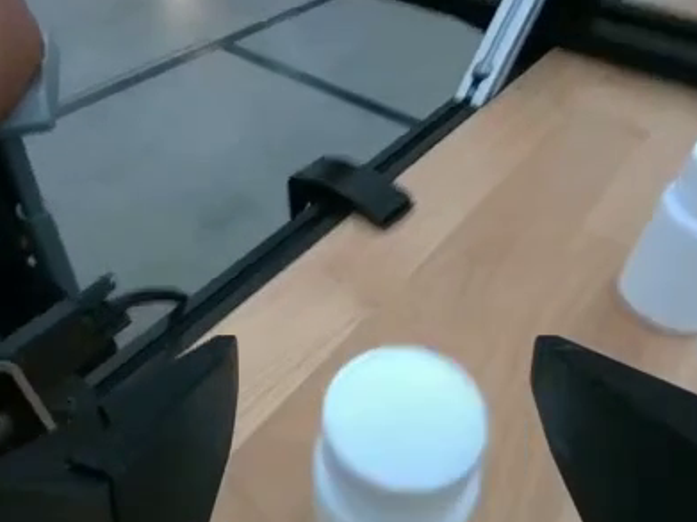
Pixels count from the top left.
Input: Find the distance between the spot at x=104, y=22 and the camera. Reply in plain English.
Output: 2.47 m or so.
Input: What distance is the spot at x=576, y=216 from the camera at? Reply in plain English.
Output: Depth: 0.28 m.
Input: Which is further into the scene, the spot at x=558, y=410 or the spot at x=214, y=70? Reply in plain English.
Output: The spot at x=214, y=70 is further away.
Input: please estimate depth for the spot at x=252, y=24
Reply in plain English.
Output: Its depth is about 2.50 m.
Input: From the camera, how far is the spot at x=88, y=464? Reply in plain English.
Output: It's about 0.06 m away.
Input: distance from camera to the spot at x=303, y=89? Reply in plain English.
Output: 2.10 m or so.
